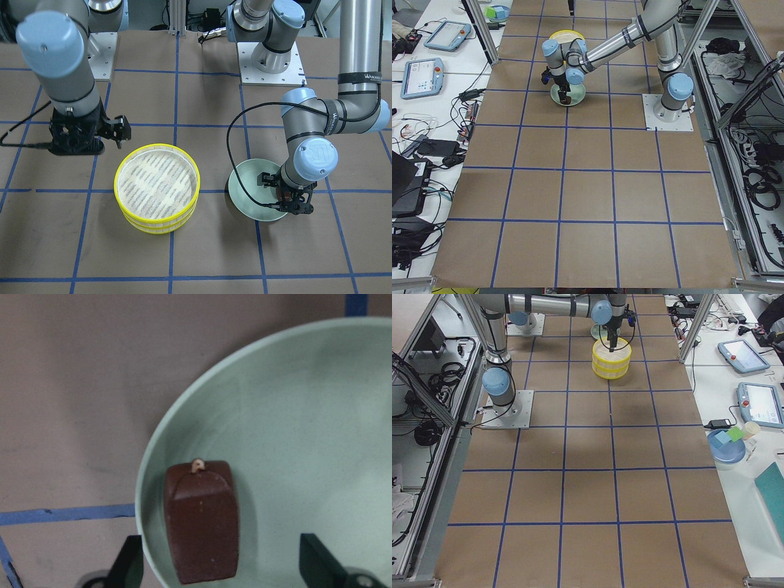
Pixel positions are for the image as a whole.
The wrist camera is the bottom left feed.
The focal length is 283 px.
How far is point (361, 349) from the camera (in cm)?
12.3
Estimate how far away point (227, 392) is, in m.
0.140
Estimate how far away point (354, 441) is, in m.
0.150
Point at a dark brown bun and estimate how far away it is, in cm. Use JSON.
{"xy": [202, 524], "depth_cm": 13.0}
